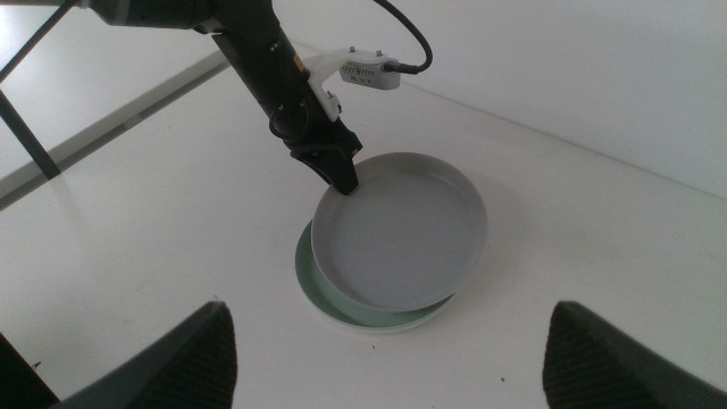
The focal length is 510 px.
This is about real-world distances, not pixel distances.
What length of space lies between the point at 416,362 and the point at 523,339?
0.10 metres

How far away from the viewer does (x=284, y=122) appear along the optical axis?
1.562 ft

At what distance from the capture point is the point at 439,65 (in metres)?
0.73

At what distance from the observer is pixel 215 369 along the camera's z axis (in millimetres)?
104

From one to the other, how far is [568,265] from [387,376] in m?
0.22

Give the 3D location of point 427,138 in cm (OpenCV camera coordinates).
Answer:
(8.6, -8.8, 69.1)

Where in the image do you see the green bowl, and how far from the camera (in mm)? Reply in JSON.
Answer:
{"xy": [340, 309], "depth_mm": 523}

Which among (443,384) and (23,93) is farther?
(23,93)

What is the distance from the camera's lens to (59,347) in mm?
528

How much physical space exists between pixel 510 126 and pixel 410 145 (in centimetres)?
13.7

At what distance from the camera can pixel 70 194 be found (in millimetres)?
679

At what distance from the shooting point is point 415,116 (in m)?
0.72

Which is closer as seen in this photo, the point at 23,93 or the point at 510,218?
the point at 510,218

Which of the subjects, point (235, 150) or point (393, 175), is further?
point (235, 150)

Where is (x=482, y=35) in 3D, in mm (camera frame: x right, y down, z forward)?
(149, -211, 648)

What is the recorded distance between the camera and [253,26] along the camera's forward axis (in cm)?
41.1

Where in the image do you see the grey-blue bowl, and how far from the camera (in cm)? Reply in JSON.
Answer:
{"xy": [397, 232], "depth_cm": 57.1}

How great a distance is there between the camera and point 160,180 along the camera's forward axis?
68.3cm

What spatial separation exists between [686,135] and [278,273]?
0.46 meters
